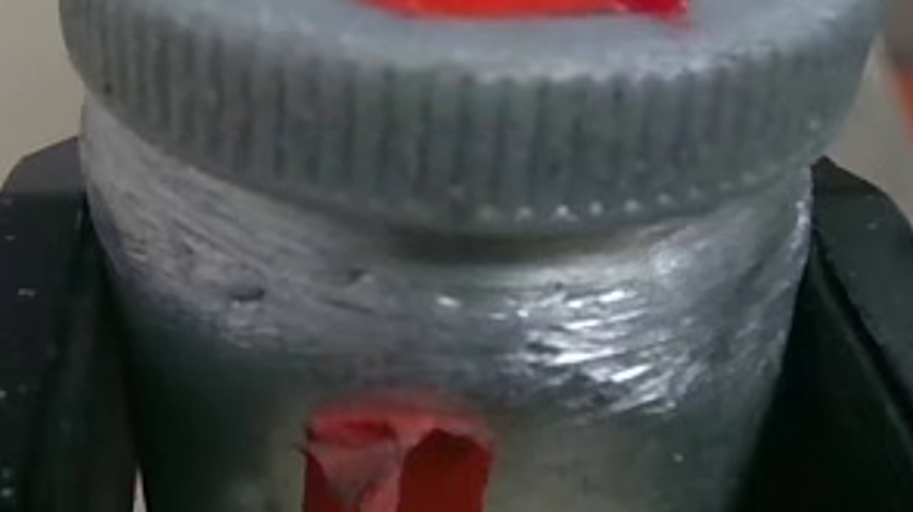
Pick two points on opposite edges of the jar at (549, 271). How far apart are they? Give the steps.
Physical size ≈ 3.9 cm
Edges: (114, 285), (804, 264)
Apparent size = √((804 - 114)² + (285 - 264)²) = 690 px
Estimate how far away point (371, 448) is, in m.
0.063
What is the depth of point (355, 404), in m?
0.063
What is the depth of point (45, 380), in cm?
6.5
